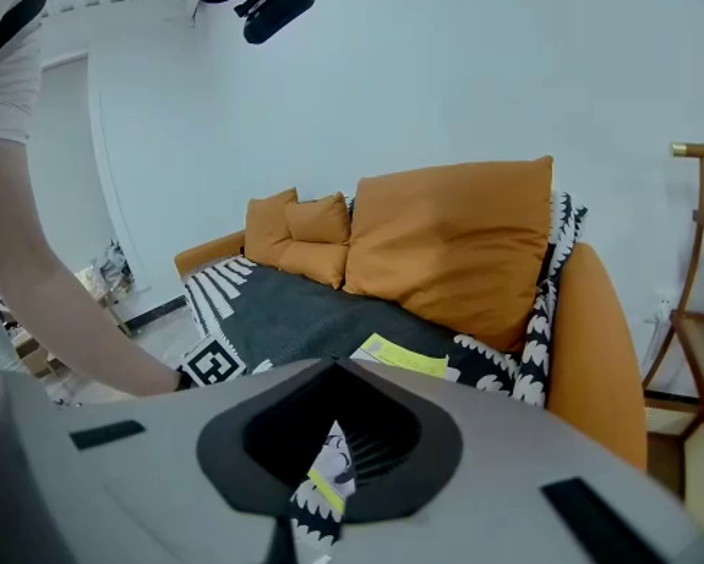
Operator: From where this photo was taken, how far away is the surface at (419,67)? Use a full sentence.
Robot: The distance from the camera to the surface at (419,67) is 44.3 cm.
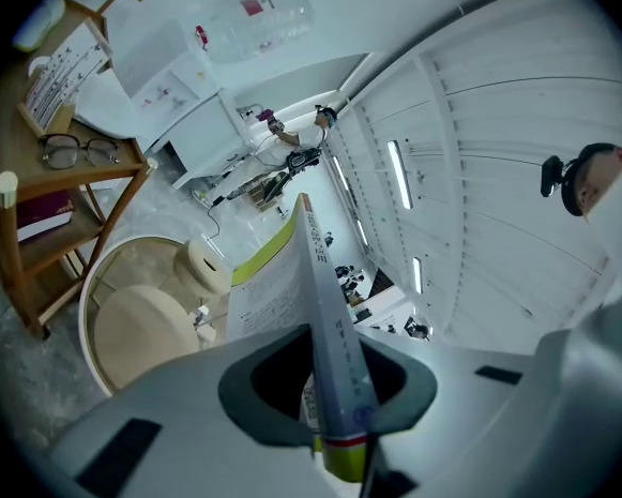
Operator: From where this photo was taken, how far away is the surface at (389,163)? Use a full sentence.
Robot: The distance from the camera to the surface at (389,163) is 296.0 cm.
